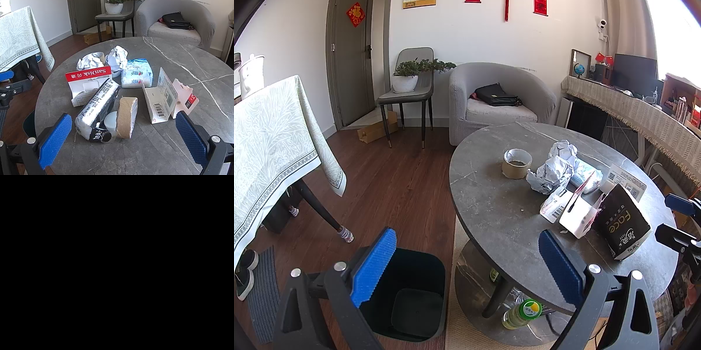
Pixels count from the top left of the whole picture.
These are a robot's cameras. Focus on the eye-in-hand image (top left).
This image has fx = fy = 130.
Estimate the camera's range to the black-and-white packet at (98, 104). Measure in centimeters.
About 13.6 cm.

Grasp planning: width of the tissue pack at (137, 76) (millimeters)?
Looks like 59 mm.

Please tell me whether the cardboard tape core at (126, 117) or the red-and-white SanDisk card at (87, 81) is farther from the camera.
The red-and-white SanDisk card sits farther back.

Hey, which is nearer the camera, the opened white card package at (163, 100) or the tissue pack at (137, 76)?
The opened white card package is closer.

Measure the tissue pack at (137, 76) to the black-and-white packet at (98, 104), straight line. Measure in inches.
Roughly 4.5 in.

